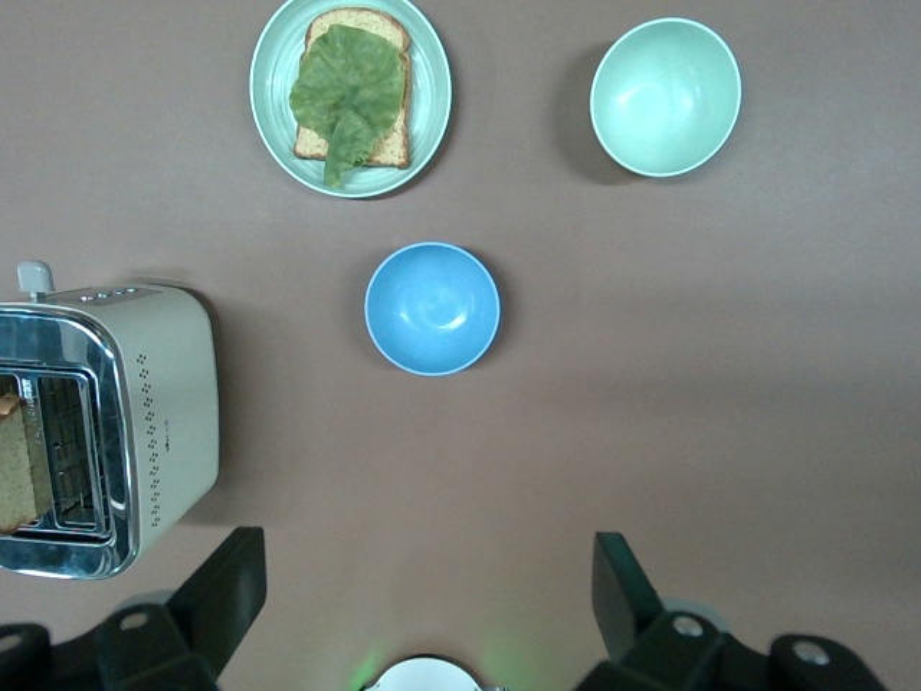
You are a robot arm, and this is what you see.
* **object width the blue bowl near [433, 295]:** 13.7 centimetres.
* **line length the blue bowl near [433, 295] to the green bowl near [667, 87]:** 30.8 centimetres.
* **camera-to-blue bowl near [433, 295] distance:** 59.1 centimetres.
